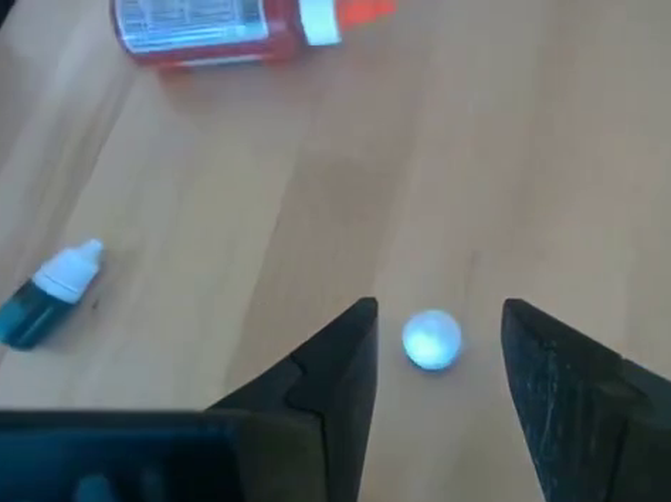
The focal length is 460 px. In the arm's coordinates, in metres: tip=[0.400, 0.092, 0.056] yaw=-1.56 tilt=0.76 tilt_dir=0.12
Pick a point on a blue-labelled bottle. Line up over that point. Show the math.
Blue-labelled bottle: pixel (21, 324)
Spot straight below the gripper: (443, 372)
Gap right in the picture ≈ -0.158 m
Gap up in the picture ≈ 0.017 m
Picture right, in the arm's axes = (cos(yaw), sin(yaw)) = (cos(-1.56), sin(-1.56)) = (0.011, -1.000)
Picture up, in the arm's axes = (-sin(yaw), cos(yaw)) = (1.000, 0.011)
Move = gap right * picture right + gap up * picture up = -0.158 * (0.011, -1.000) + 0.017 * (1.000, 0.011) = (0.015, 0.158) m
New position = tip + move = (0.400, 0.092) + (0.015, 0.158) = (0.415, 0.250) m
Distance to move = sqrt(0.015^2 + 0.158^2) = 0.159 m
Lined up already (within 0.02 m)? 0.159 >= 0.02, so no
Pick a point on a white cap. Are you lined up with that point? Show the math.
White cap: pixel (65, 275)
Spot straight below the gripper: (443, 372)
Gap right in the picture ≈ -0.147 m
Gap up in the picture ≈ 0.037 m
Picture right, in the arm's axes = (cos(yaw), sin(yaw)) = (cos(-1.56), sin(-1.56)) = (0.011, -1.000)
Picture up, in the arm's axes = (-sin(yaw), cos(yaw)) = (1.000, 0.011)
Move = gap right * picture right + gap up * picture up = -0.147 * (0.011, -1.000) + 0.037 * (1.000, 0.011) = (0.035, 0.147) m
New position = tip + move = (0.400, 0.092) + (0.035, 0.147) = (0.435, 0.239) m
Distance to move = sqrt(0.035^2 + 0.147^2) = 0.151 m
Lined up (within 0.02 m)? 0.151 >= 0.02, so no
